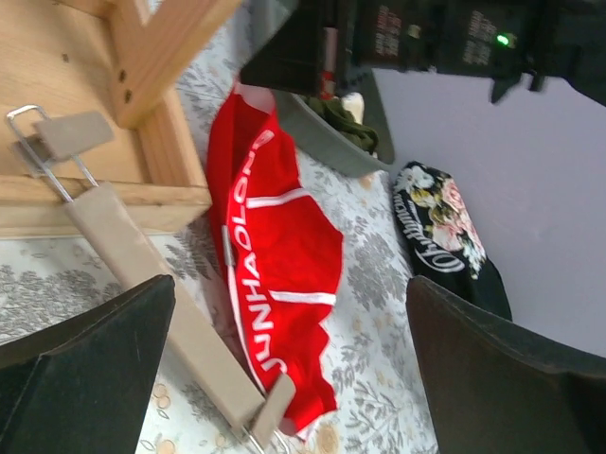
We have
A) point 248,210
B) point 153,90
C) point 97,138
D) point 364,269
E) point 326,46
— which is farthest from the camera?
point 364,269

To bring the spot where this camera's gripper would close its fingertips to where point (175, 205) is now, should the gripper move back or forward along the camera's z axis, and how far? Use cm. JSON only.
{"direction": "forward", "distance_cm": 13.5}

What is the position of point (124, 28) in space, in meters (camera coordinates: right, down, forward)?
(-0.159, -0.177, 0.359)

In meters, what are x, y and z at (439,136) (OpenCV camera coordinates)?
(0.254, -0.168, 0.761)

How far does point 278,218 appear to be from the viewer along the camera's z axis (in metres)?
0.411

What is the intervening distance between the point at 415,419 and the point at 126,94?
454 millimetres

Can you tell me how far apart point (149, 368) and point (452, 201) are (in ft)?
2.111

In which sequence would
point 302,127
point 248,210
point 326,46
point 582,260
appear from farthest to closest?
point 582,260 > point 302,127 > point 248,210 > point 326,46

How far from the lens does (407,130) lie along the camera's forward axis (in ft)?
2.591

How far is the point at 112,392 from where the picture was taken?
0.324ft

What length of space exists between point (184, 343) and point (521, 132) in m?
0.664

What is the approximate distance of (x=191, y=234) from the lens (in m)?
0.351

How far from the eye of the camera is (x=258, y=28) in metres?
0.560

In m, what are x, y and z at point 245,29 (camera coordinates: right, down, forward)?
(-0.084, -0.288, 0.593)

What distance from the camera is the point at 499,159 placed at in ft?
2.354

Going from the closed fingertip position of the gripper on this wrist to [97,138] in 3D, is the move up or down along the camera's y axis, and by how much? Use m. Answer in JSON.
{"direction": "up", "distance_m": 0.073}

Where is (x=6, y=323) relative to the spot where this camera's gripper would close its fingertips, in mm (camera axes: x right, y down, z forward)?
(-162, 33, 74)

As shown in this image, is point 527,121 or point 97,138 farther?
point 527,121

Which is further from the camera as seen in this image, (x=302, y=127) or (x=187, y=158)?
(x=302, y=127)

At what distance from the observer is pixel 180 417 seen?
0.893 ft

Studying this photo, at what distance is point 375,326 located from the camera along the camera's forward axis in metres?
0.496

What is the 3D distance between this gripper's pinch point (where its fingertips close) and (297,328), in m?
0.210

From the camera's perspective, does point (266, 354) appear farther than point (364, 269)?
No

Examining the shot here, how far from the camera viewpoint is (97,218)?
227mm

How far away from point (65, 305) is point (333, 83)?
0.762 feet

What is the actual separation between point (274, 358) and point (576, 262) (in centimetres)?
60.9

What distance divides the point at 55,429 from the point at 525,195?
30.36 inches
